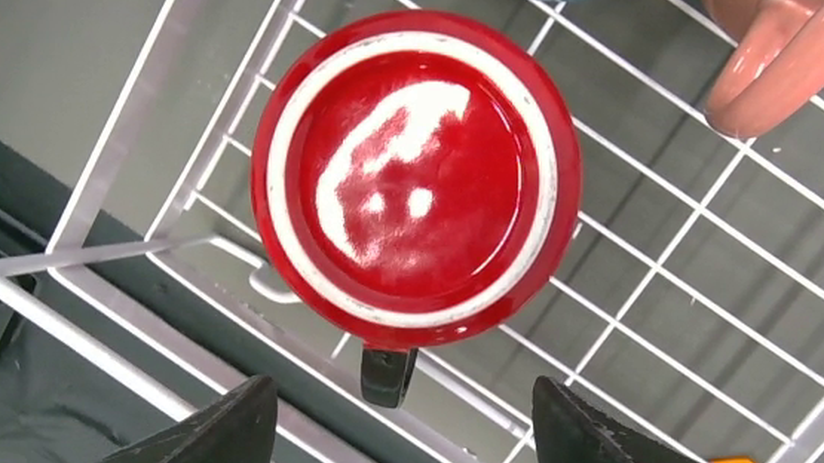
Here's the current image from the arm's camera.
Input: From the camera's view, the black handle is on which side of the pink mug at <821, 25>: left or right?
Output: left
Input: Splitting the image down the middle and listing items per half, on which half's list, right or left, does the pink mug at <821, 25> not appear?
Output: left
